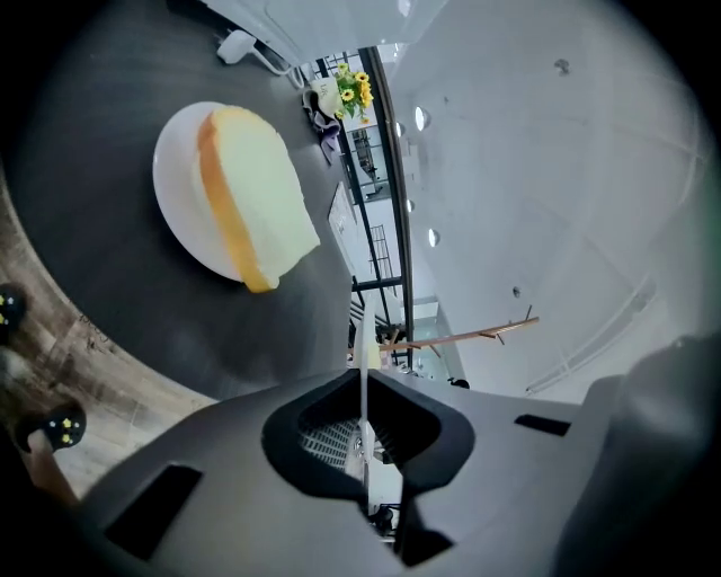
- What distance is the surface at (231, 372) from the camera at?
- 8.9 centimetres
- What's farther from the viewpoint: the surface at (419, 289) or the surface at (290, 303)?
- the surface at (419, 289)
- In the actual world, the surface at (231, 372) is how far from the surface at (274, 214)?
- 11.4 centimetres
